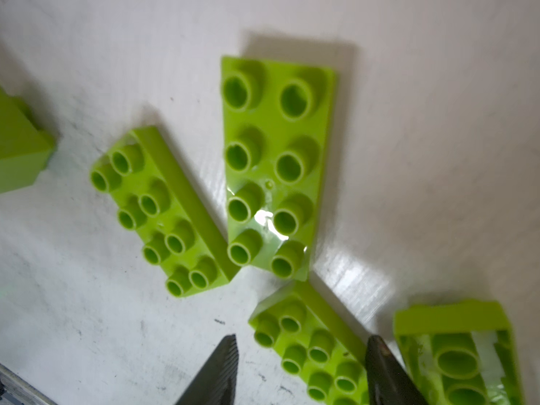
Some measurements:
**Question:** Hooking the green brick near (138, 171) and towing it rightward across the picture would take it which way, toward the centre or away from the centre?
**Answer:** toward the centre

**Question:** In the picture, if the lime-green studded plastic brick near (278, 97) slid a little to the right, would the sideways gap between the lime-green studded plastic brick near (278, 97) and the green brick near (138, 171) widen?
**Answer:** yes

